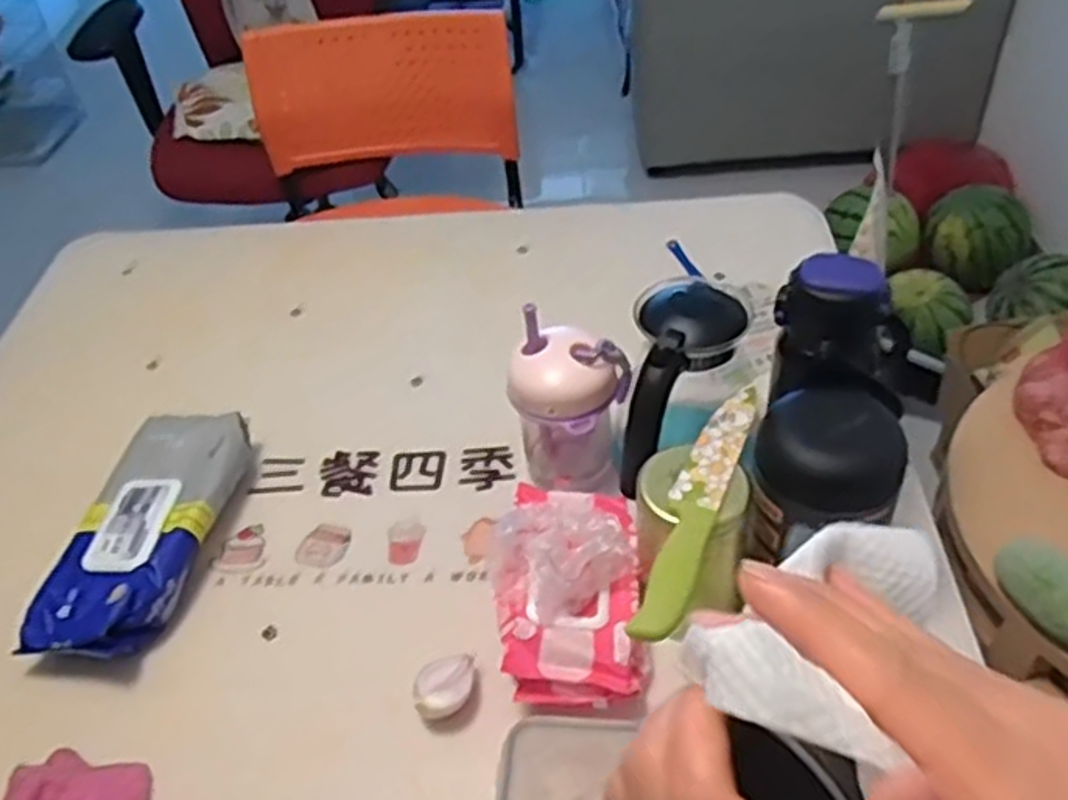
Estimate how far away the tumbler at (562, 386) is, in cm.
83.2
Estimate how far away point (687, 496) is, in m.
0.659
